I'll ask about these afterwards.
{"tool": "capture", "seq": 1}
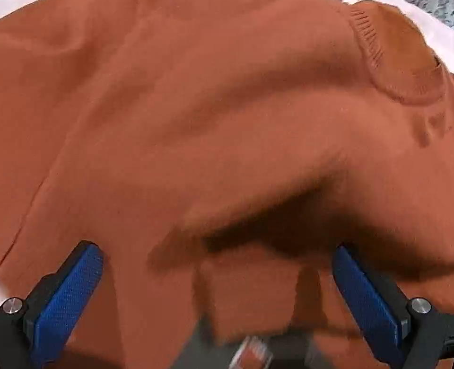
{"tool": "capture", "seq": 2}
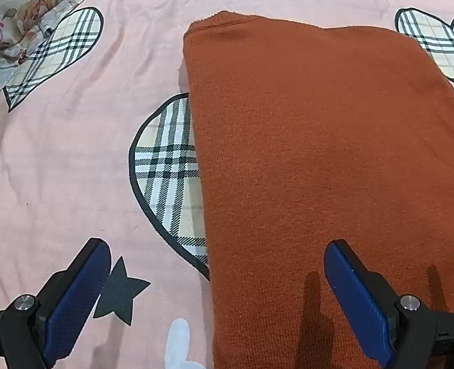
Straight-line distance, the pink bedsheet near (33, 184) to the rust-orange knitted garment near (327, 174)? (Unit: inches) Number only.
9.6

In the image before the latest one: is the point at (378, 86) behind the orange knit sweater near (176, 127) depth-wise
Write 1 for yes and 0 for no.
1

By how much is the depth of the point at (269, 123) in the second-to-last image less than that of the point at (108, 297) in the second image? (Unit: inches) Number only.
1.2

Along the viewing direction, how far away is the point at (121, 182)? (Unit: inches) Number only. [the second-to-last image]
4.6

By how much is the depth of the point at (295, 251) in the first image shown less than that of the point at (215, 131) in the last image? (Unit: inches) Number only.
1.9

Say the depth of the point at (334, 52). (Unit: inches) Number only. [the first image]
6.2

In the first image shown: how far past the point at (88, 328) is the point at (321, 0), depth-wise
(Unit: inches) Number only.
3.1

